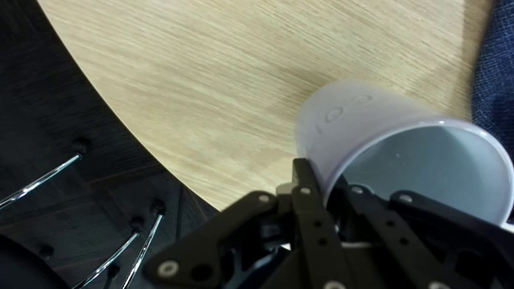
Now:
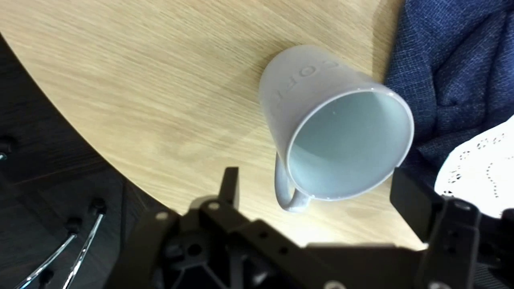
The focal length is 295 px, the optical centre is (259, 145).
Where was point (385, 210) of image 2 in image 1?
hidden
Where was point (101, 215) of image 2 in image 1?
[160, 216]
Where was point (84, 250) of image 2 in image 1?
[144, 248]
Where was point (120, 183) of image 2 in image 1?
[178, 185]
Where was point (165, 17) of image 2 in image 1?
out of view
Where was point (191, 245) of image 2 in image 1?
on the gripper
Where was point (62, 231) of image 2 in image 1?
[127, 229]
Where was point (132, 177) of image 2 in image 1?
[174, 167]
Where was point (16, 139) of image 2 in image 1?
[90, 141]
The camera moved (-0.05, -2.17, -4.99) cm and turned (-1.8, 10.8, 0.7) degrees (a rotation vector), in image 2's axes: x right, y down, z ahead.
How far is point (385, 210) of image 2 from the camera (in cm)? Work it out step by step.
Same point in image 1: hidden, so can't triangulate
Depth ≈ 43.3 cm
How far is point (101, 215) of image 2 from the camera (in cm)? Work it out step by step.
Same point in image 1: (160, 216)
Lens distortion: small
Without the rotation = (160, 216) rotated by (1.8, -10.8, -0.7) degrees = (95, 214)
Shift in x = 95 − 101 = -6 px, too small to triangulate
Depth ≈ 140.4 cm
